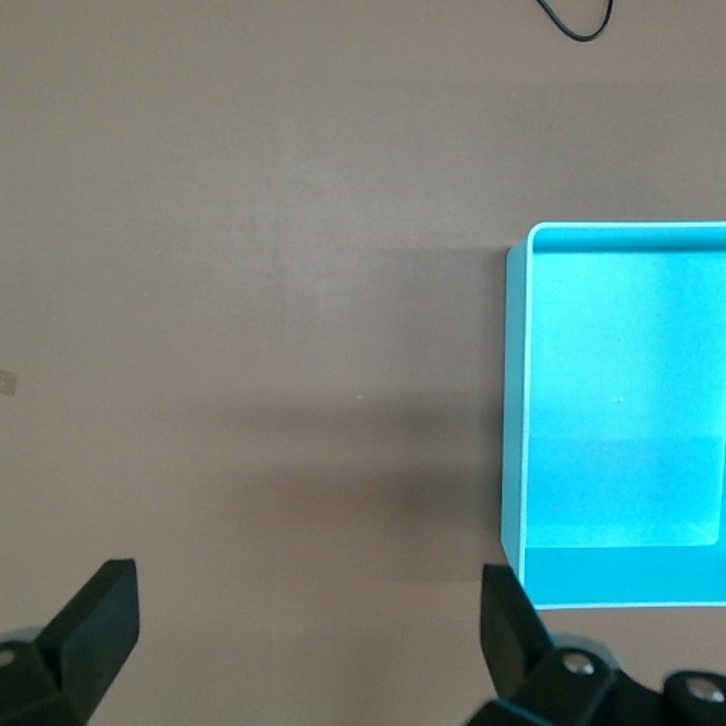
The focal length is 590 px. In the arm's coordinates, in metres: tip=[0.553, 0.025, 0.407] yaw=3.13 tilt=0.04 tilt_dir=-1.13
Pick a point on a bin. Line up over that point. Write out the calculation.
Bin: at (516, 409)
Where the gripper would land: (345, 393)
Gap right in the image ≈ 0.152 m
Gap up in the image ≈ -0.009 m
Image right, in the arm's axes = (cos(yaw), sin(yaw)) = (cos(3.13), sin(3.13)) = (-1.000, 0.012)
Image up, in the arm's axes = (-sin(yaw), cos(yaw)) = (-0.012, -1.000)
Move = gap right × image right + gap up × image up = 0.152 × (-1.000, 0.012) + (-0.009) × (-0.012, -1.000) = (-0.152, 0.011) m
Goal = tip + move = (0.553, 0.025) + (-0.152, 0.011) = (0.401, 0.036) m
Distance to move = √((-0.152)² + 0.011²) = 0.152 m
Lined up before the move (within 0.02 m)? 0.152 ≥ 0.02, so no
